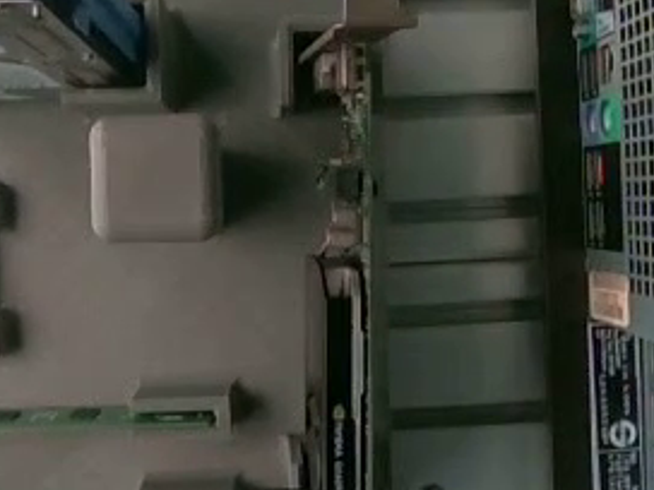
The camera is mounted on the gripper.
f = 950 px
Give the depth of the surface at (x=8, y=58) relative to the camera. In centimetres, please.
Approximately 26.2 centimetres.

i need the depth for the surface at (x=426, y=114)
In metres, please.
Approximately 0.363 metres.

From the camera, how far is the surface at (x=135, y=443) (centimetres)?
Approximately 35.5 centimetres.

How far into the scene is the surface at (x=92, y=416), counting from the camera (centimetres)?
Approximately 33.7 centimetres.

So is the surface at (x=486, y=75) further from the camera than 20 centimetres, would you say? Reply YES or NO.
YES.

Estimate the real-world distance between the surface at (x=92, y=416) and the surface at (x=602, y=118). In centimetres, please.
Approximately 20.7 centimetres.

